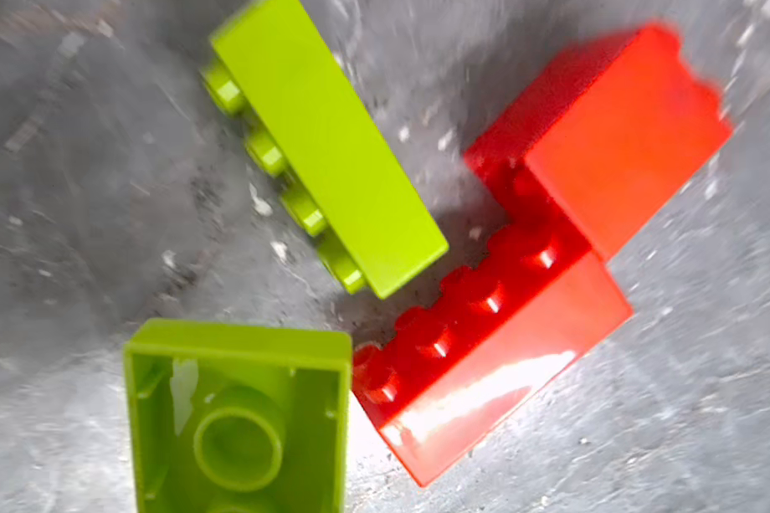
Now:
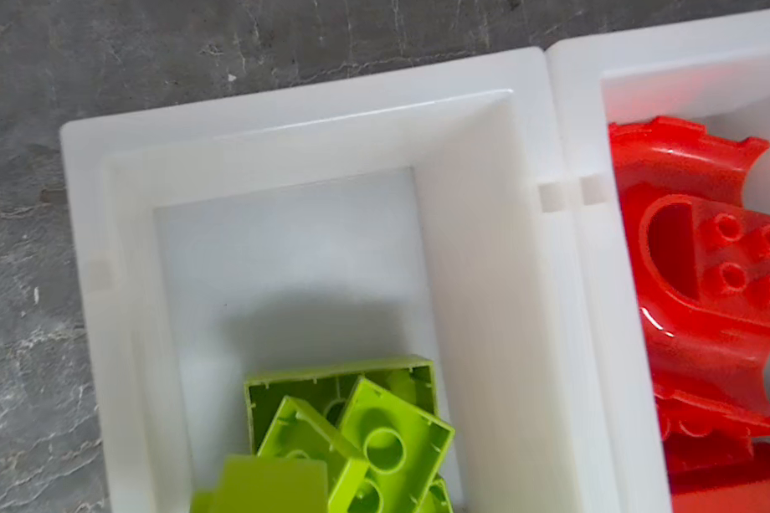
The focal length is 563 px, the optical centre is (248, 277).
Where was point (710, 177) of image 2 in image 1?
out of view
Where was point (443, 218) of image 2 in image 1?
out of view
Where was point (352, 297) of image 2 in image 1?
out of view
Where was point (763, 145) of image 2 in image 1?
out of view
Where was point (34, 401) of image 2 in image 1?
out of view
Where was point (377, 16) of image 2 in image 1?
out of view
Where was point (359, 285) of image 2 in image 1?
out of view
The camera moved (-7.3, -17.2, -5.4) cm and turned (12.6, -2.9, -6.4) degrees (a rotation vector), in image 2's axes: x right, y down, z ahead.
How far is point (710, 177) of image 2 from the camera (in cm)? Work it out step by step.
Match in image 1: out of view, so can't triangulate
Depth ≈ 19.2 cm
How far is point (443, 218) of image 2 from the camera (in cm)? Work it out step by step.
Match in image 1: out of view, so can't triangulate
Depth ≈ 18.3 cm
